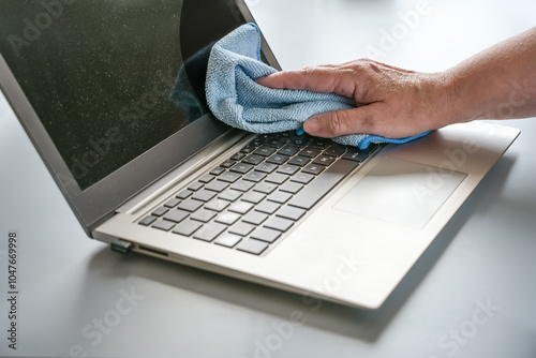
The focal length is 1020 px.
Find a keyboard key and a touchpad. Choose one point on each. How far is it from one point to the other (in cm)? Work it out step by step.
Keyboard key: pixel (323, 184), depth ≈ 75.8 cm
Touchpad: pixel (401, 192), depth ≈ 74.4 cm
Difference across the image ≈ 5.7 cm
Depth difference = 75.8 - 74.4 = 1.4 cm
Distance = √(difference across the image² + depth difference²) = √(5.7² + 1.4²) = 5.9 cm
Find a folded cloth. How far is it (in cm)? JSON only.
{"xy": [261, 99], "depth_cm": 84.8}
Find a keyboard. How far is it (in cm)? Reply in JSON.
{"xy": [258, 192], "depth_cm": 74.7}
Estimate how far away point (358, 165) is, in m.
0.79
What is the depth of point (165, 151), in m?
0.79
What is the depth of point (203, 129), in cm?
82.7
